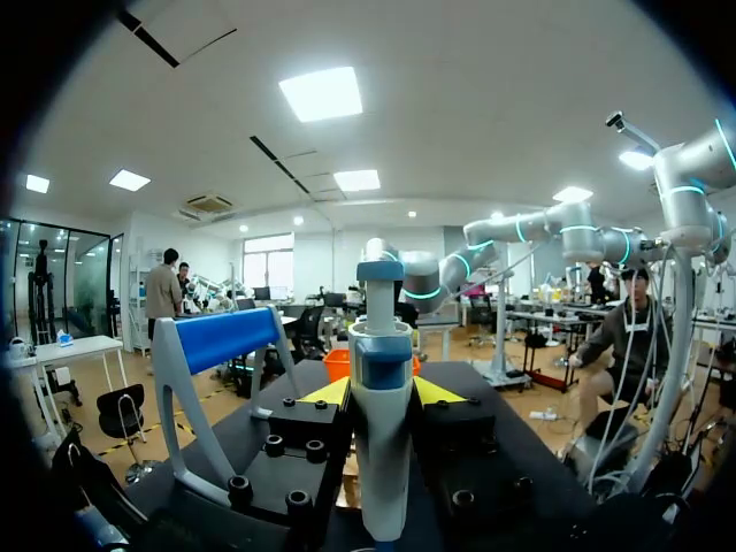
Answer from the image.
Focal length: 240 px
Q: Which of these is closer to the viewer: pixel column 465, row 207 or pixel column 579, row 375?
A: That's pixel column 579, row 375.
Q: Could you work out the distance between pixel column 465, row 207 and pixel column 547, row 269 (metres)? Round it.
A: approx 3.1 m
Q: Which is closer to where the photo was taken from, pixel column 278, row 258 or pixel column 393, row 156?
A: The nearer one is pixel column 393, row 156.
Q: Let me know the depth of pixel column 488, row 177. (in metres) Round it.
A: 3.1 m from the camera.
